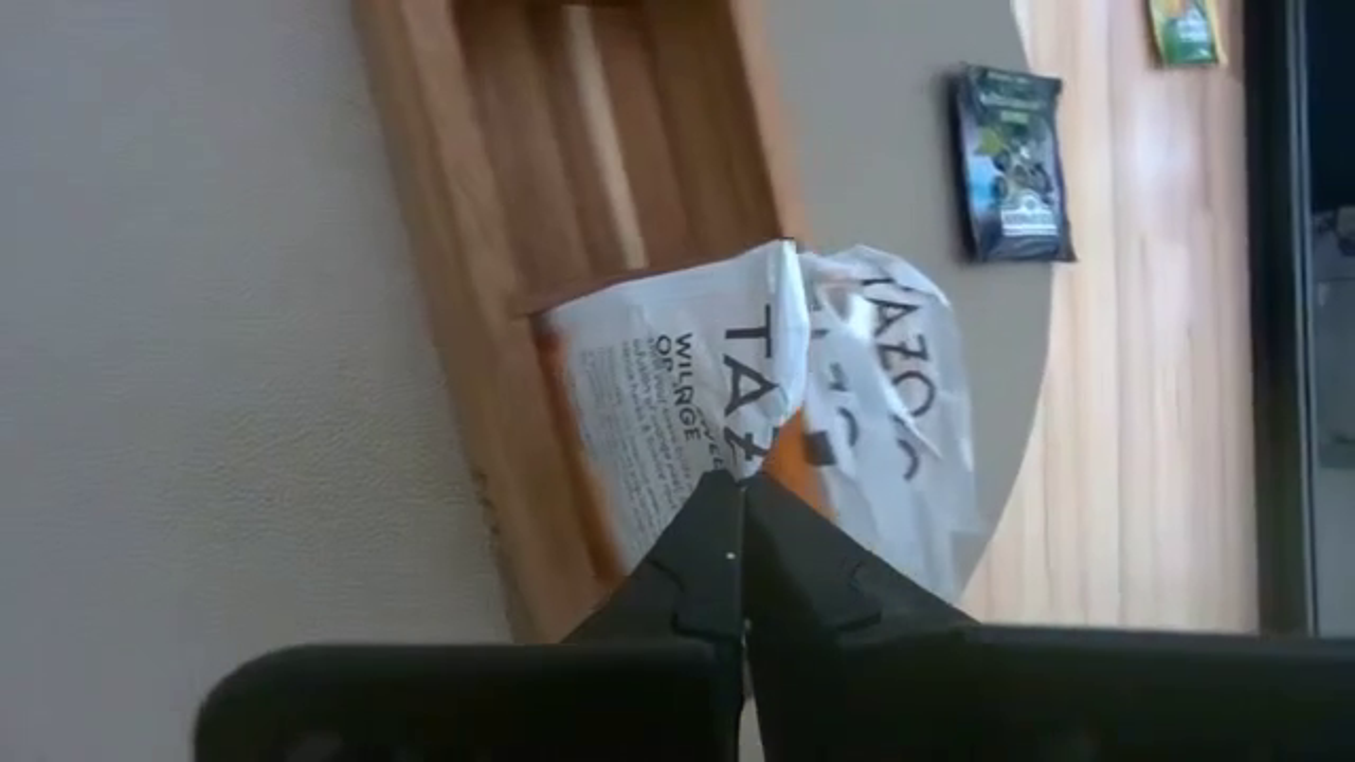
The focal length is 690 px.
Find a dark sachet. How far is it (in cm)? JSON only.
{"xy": [1004, 98], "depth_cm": 26.6}
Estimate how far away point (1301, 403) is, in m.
0.357
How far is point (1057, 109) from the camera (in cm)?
28.5
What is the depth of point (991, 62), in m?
0.272
